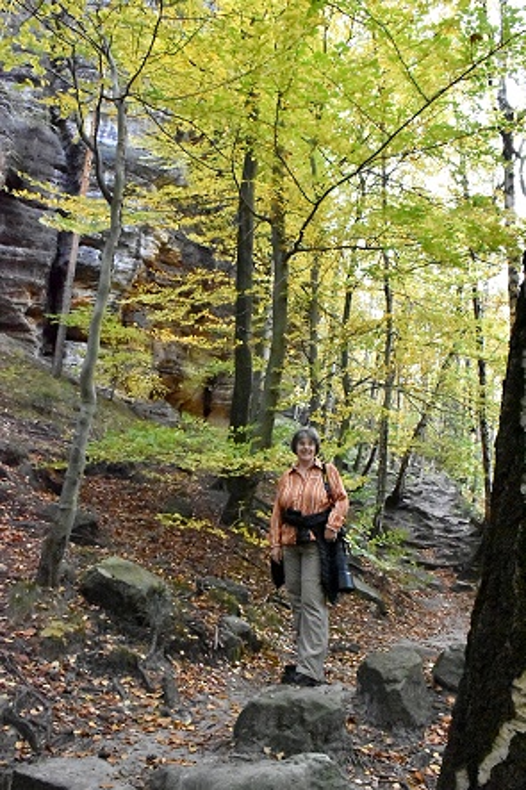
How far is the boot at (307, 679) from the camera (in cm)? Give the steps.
Opposite edges: (293, 673), (321, 685)
Actual size ≈ 19.2 cm
Apparent size = √((321 - 293)² + (685 - 673)²) = 30 px
Focal length ≈ 590 px
Distance from the camera = focal length · actual size / apparent size = 590 · 19.2 / 30 = 377.6 cm
